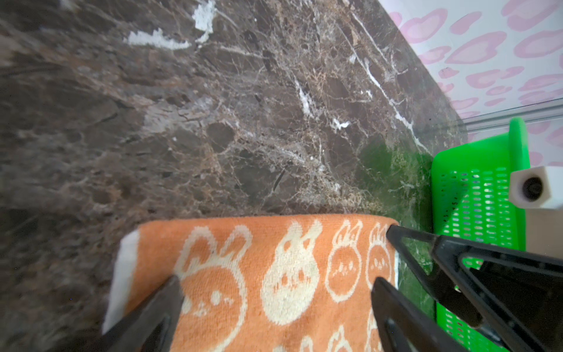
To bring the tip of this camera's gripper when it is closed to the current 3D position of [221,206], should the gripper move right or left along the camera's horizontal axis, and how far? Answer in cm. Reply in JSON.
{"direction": "left", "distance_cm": 3.0}

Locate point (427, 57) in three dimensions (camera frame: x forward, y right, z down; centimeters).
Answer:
(37.0, 28.9, -20.8)

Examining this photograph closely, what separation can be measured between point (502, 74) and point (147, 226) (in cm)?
62.9

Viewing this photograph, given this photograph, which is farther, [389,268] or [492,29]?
[492,29]

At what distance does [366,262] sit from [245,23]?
215 millimetres

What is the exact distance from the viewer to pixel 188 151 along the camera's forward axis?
10.6 cm

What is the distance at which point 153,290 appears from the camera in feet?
0.300

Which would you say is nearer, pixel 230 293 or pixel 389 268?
pixel 230 293

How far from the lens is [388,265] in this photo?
0.725 ft

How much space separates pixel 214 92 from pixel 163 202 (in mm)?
63

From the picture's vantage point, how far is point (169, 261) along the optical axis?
3.76 inches

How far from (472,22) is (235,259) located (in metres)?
0.460

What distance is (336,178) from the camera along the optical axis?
0.180 m

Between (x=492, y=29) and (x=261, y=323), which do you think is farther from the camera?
(x=492, y=29)

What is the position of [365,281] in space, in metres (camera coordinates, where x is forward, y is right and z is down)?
(0.190, 0.088, 0.095)

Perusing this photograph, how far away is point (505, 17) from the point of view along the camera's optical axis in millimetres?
291

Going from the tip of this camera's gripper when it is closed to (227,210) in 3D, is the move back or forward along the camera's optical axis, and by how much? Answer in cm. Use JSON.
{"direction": "forward", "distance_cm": 2.3}

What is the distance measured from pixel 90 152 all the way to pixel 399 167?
11.86 inches

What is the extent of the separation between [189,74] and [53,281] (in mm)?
102

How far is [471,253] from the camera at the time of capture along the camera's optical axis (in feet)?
0.410

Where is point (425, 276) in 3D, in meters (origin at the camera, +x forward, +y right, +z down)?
(0.211, 0.161, 0.101)

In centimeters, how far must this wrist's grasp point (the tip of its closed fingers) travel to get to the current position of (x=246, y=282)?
3.0

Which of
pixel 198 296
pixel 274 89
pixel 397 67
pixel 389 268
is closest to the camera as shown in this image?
pixel 198 296

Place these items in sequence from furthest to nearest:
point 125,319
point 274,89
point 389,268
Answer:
1. point 389,268
2. point 274,89
3. point 125,319

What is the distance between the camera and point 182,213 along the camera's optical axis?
10.3 centimetres

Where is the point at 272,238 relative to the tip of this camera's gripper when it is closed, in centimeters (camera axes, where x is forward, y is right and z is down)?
(3.5, 0.0, -1.3)

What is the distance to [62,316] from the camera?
7.6cm
